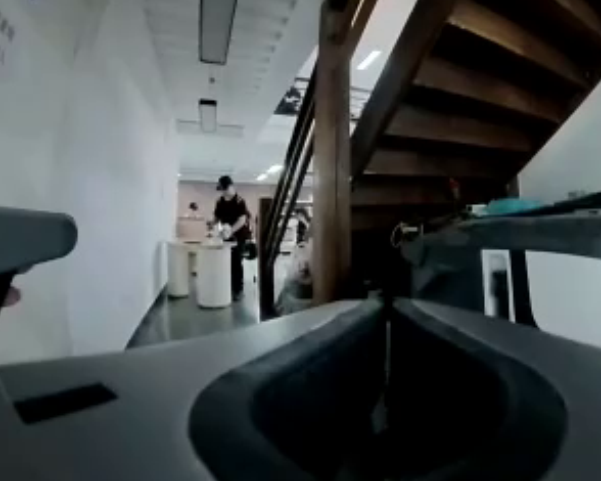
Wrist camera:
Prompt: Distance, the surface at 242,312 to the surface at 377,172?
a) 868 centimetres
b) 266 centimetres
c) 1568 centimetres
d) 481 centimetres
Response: b)

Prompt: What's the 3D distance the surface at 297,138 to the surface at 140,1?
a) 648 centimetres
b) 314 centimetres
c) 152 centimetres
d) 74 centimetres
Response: c)

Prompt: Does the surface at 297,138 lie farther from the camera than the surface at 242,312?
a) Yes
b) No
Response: b)

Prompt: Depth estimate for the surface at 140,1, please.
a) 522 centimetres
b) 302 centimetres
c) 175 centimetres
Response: c)

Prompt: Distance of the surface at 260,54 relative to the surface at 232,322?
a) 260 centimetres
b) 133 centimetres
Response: a)

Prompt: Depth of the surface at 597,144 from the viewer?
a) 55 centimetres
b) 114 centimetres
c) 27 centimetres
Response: b)

